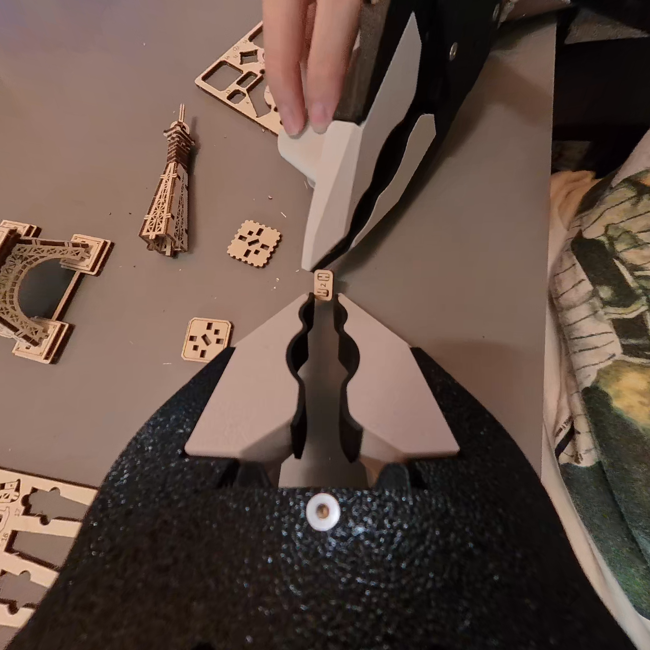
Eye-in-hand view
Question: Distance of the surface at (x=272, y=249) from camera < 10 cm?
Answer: No.

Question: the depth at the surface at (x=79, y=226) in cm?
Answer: Approximately 18.9 cm.

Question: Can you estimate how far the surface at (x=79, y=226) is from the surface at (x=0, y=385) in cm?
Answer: Approximately 11.0 cm.

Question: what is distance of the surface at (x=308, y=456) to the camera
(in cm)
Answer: Approximately 13.9 cm.

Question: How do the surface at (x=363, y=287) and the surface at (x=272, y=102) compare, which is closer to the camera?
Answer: The surface at (x=363, y=287).

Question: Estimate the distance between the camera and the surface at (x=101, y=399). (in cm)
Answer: Approximately 15.5 cm.

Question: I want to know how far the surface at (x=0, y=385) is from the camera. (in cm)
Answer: Approximately 16.2 cm.

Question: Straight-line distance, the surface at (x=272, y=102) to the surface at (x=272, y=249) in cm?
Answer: Approximately 12.2 cm.

